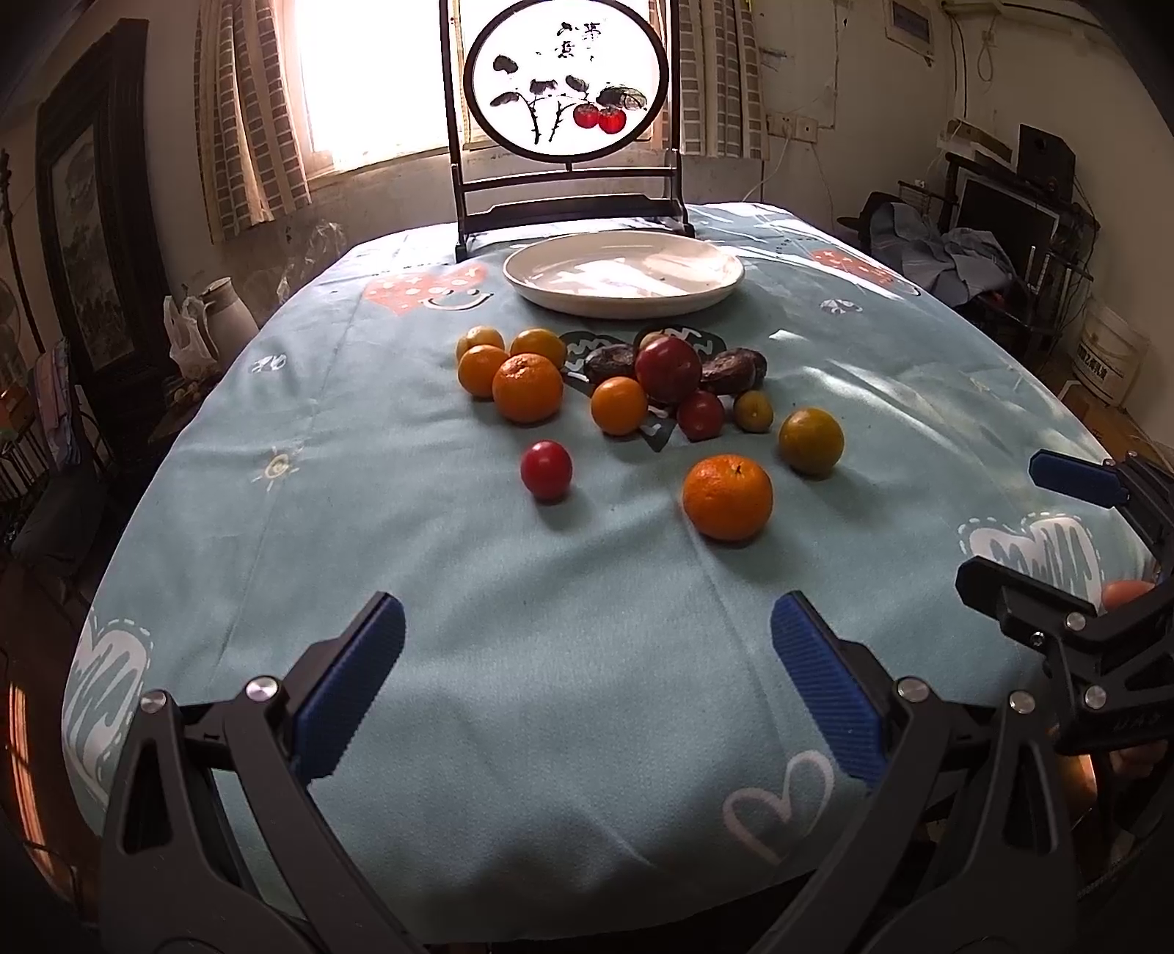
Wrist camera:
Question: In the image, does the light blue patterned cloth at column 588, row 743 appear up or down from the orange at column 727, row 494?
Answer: Down.

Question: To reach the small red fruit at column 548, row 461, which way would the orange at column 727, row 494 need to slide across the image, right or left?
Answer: Left.

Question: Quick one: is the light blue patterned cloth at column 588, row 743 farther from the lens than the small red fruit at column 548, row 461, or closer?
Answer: Closer.

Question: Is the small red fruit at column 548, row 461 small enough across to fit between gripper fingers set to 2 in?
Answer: Yes.

